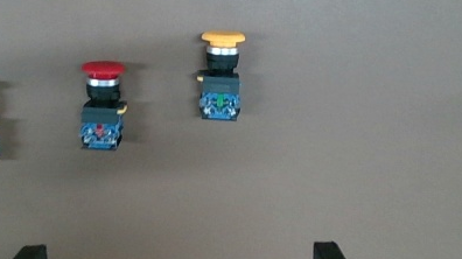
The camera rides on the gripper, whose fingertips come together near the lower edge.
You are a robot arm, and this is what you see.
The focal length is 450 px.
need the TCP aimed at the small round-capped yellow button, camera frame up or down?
Up

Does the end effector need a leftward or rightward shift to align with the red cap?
Left

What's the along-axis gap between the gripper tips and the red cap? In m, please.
About 0.244 m

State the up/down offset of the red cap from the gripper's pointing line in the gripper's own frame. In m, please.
0.046 m up

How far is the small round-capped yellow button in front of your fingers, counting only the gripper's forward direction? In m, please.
About 0.241 m

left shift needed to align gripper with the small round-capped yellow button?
Nope

